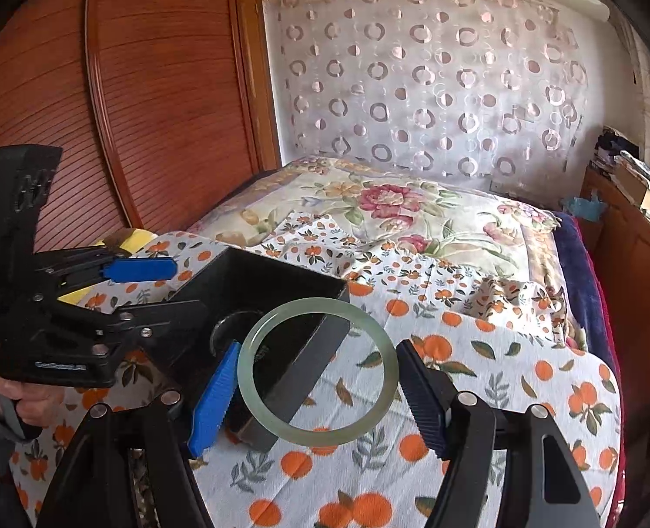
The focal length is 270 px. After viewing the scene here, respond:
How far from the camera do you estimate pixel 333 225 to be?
2.907 ft

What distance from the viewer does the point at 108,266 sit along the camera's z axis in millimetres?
146

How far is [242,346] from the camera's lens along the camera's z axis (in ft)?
0.36

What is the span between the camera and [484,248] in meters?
0.74

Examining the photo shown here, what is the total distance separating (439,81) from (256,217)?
154.0 centimetres

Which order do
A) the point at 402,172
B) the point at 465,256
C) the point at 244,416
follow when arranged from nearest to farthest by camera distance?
the point at 244,416, the point at 465,256, the point at 402,172

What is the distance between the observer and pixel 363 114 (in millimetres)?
1758

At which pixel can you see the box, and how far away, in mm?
(303,371), 159 mm

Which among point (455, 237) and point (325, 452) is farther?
point (455, 237)

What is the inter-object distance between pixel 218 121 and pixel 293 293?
1097mm

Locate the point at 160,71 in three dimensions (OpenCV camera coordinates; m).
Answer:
(-0.587, -0.709, 0.643)

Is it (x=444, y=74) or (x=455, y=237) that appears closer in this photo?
(x=455, y=237)

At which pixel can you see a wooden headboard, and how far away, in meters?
[146, 114], 0.674 meters

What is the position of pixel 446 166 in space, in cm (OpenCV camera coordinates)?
(88.3, -71.6, 172.6)

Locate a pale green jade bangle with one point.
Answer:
(383, 353)

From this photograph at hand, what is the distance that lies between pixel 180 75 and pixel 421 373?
1161 millimetres

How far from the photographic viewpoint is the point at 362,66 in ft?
4.99

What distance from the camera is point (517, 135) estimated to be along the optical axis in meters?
1.31

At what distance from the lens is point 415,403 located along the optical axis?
8.3cm

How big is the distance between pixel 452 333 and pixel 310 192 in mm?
969
